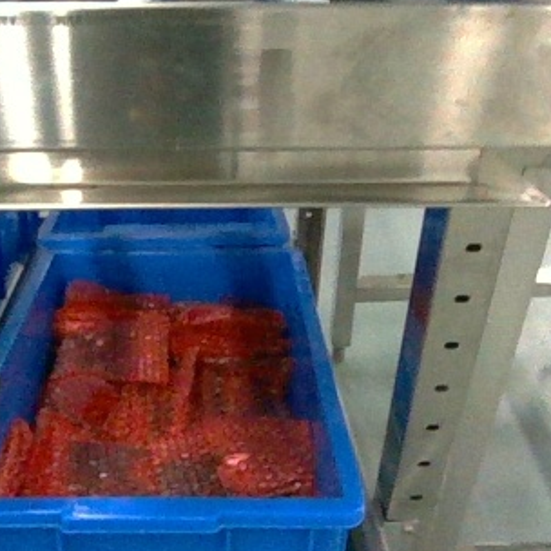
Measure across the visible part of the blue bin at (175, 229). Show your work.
Actual size ≈ 34.5 cm
Edge pixels: (40, 231), (287, 228)
Size in the image = √((287 - 40)² + (231 - 228)²) = 247 px
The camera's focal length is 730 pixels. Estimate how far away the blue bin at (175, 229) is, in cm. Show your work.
Depth = focal length × actual size / size in the image = 730 × 34.5 / 247 = 102.0 cm
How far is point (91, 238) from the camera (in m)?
0.99
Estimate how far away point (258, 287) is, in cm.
100.1
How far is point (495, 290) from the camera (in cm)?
61.6
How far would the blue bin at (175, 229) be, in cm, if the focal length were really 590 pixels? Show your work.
Depth = focal length × actual size / size in the image = 590 × 34.5 / 247 = 82.4 cm
